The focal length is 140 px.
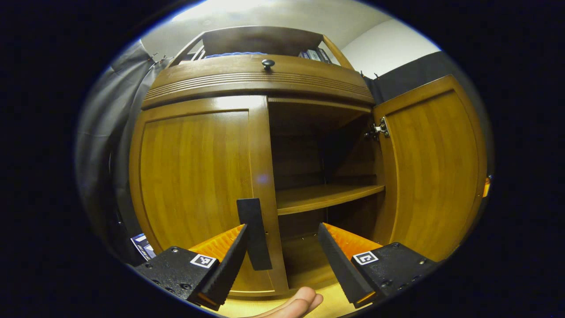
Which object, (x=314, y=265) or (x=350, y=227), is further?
(x=350, y=227)

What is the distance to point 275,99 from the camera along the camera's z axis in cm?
22.9

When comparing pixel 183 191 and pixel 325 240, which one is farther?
pixel 183 191

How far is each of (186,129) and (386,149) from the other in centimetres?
39.6

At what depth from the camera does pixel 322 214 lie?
60.3 cm

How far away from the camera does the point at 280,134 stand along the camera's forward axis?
0.54 meters

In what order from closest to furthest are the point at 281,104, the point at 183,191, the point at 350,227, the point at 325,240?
1. the point at 325,240
2. the point at 183,191
3. the point at 281,104
4. the point at 350,227

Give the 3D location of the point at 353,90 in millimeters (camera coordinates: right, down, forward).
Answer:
(170, -189, 263)

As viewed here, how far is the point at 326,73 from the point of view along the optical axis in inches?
10.16

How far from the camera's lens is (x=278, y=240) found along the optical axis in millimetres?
182

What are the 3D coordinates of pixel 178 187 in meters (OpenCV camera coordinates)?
(-0.154, 0.045, 0.166)

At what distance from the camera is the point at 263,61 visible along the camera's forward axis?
0.686ft

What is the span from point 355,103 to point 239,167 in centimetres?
29.3

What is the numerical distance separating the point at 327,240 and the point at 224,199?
145mm

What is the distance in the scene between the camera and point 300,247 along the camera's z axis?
475 millimetres

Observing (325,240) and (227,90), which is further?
(227,90)

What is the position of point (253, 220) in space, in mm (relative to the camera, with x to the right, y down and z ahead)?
(-34, 79, 151)

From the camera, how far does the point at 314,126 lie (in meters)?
0.44

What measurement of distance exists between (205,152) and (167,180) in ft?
0.27

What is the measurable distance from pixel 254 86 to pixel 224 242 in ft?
0.84

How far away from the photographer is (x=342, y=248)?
0.277 ft

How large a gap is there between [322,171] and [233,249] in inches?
21.79

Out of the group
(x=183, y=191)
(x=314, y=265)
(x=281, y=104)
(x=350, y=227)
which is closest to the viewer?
(x=183, y=191)
